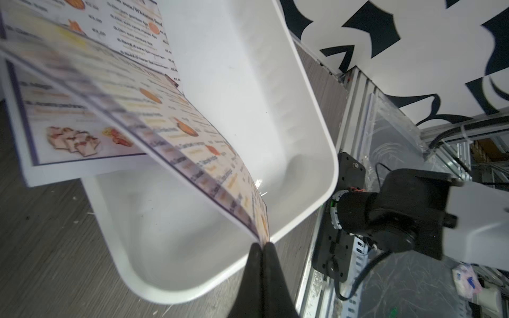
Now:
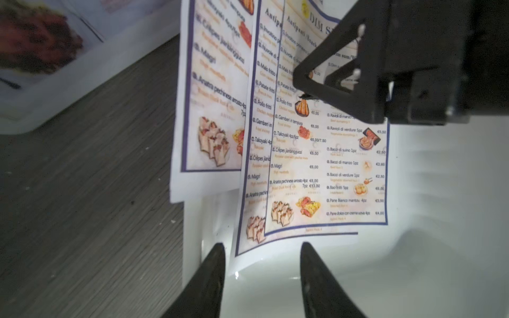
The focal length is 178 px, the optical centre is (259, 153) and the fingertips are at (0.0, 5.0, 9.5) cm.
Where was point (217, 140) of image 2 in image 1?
[78, 139]
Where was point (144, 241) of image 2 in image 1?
[49, 246]
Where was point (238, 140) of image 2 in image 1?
[113, 135]
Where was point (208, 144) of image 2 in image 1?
[65, 143]
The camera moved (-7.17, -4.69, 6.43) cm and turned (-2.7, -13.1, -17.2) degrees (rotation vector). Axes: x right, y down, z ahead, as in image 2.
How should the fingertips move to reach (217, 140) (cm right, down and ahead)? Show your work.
Same point in image 1: (78, 139)
Lens distortion: small
Without the rotation = (78, 139) rotated by (2.7, 13.1, 17.2) degrees = (155, 94)
Parallax in x = 155 - 217 = -62 px
Pixels from centre = 155 - 259 = -104 px
Depth = (focal length × move right - pixels from centre × move ahead) / parallax = (178 × (-7.17) - (-104) × 6.43) / (-62) = (-1276.26 - (-668.72)) / (-62) = -607.54 / (-62) = 9.8 cm
Right of the camera = (x - centre x) × depth / focal length = (217 - 259) × 9.8 / 178 = -2.3 cm
Down from the camera = (y - centre y) × depth / focal length = (140 - 153) × 9.8 / 178 = -0.7 cm
From the fingertips = (right, down, depth) - fingertips = (-2.3, -0.7, 9.8) - (0.0, 5.0, 9.5) = (-2.3, -5.7, 0.3) cm
Between the fingers? no
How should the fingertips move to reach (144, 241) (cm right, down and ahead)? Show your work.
Same point in image 1: (49, 246)
Lens distortion: small
Without the rotation = (49, 246) rotated by (2.7, 13.1, 17.2) degrees = (116, 172)
Parallax in y = 172 - 241 = -69 px
Pixels from centre = 172 - 153 = 19 px
Depth = (focal length × move down - pixels from centre × move ahead) / parallax = (178 × (-4.69) - 19 × 6.43) / (-69) = (-834.82 - 122.17) / (-69) = -956.99 / (-69) = 13.9 cm
Right of the camera ≈ -9.0 cm
Down from the camera ≈ 6.5 cm
From the fingertips = (right, down, depth) - fingertips = (-9.0, 6.5, 13.9) - (0.0, 5.0, 9.5) = (-9.0, 1.5, 4.4) cm
Between the fingers? no
